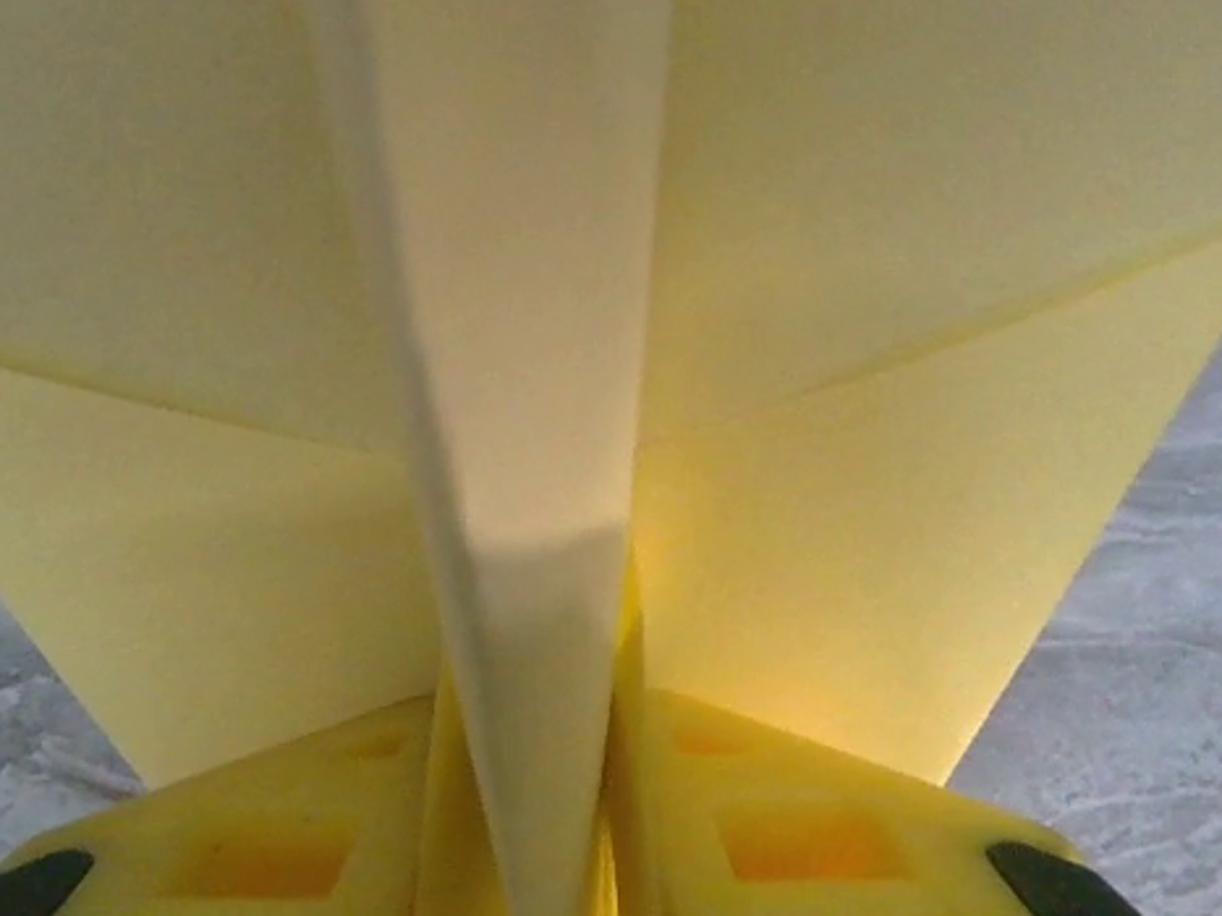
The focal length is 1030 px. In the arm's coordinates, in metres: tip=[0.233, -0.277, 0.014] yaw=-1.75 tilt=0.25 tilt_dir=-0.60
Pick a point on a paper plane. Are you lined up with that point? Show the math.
Paper plane: at (927, 126)
Going straight down, the gripper lands at: (535, 746)
Offset right in the image ≈ 0.031 m
Offset up in the image ≈ 0.054 m
Image right, in the arm's axes = (cos(yaw), sin(yaw)) = (cos(-1.75), sin(-1.75)) = (-0.178, -0.984)
Image up, in the arm's axes = (-sin(yaw), cos(yaw)) = (0.984, -0.178)
Move = offset right · image right + offset up · image up = 0.031 · (-0.178, -0.984) + 0.054 · (0.984, -0.178) = (0.048, -0.040) m
Goal = tip + move = (0.233, -0.277) + (0.048, -0.040) = (0.281, -0.317) m
Length of the move = √(0.048² + (-0.040)²) = 0.062 m
Lined up (within 0.02 m)? 0.062 ≥ 0.02, so no
